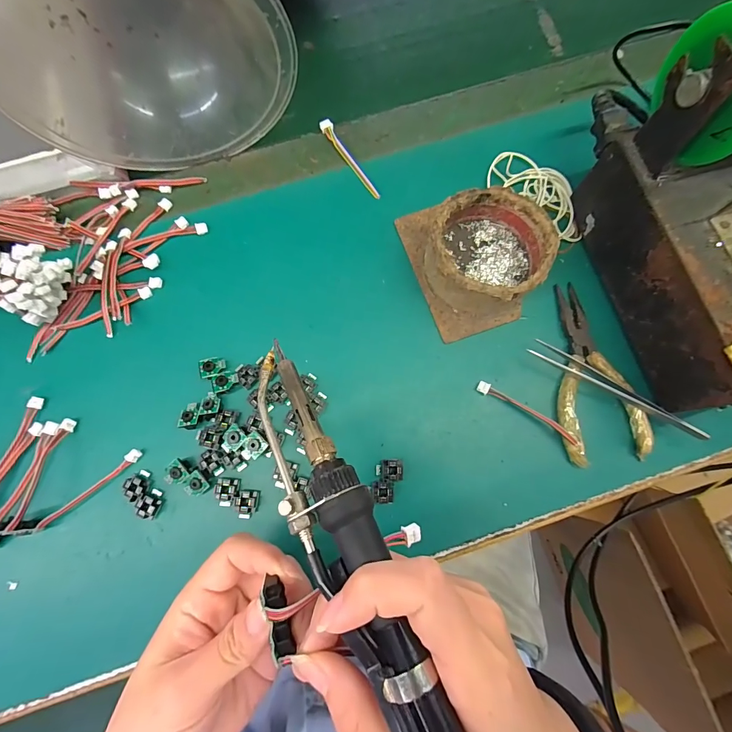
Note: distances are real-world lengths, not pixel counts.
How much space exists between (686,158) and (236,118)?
307mm

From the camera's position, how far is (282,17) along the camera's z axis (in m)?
0.217

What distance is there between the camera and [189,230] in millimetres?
302

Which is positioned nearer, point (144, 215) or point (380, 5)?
point (144, 215)

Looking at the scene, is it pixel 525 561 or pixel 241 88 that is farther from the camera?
pixel 525 561

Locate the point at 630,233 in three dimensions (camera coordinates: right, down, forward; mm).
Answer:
(176, -88, 250)

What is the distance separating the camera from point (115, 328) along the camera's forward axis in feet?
0.932

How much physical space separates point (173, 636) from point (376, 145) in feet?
1.177

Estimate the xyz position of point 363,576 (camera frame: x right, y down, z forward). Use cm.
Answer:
(-0.1, 7.0, 12.4)

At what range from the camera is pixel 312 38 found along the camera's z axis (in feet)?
1.151

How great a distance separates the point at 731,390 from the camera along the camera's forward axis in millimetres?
211

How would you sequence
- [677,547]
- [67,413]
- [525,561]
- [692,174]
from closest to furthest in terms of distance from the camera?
[692,174] < [67,413] < [525,561] < [677,547]

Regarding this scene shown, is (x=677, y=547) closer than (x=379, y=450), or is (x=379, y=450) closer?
(x=379, y=450)

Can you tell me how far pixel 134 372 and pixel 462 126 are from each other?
1.095 feet

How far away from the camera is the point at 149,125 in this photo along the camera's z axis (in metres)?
0.284

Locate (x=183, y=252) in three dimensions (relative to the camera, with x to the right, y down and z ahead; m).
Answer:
(-0.144, -0.089, 0.296)

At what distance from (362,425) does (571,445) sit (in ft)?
0.475

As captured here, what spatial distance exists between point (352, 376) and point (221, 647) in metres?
0.173

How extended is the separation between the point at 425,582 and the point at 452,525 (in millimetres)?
144

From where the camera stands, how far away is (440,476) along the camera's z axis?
262 mm

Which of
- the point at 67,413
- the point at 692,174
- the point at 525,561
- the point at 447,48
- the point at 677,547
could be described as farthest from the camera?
the point at 677,547

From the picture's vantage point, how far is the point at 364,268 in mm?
296

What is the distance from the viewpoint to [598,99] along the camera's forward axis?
0.891ft
